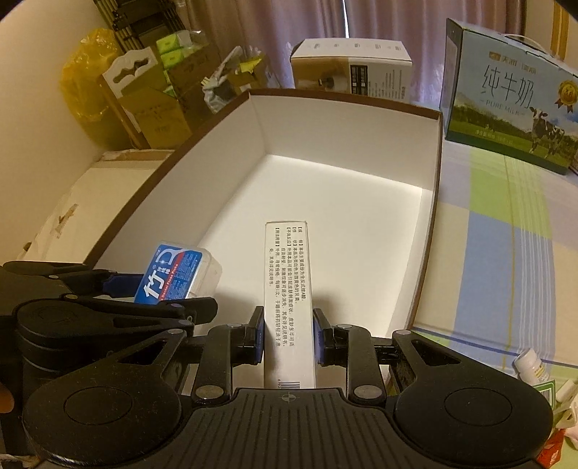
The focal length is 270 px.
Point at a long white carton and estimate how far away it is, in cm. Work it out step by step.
Pixel: (287, 273)
Edge pixels: (264, 305), (311, 304)
Size in the image = √((311 - 264)² + (305 - 304)²) = 47 px
Actual size ≈ 2.2 cm
Depth = focal length × actual size / size in the image = 270 × 2.2 / 47 = 12.6 cm
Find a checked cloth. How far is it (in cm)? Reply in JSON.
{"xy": [506, 216], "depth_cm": 25.5}
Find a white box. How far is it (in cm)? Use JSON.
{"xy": [353, 69], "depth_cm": 29.8}
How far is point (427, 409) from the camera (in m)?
0.047
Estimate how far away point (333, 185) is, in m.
0.329
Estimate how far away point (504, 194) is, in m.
0.272
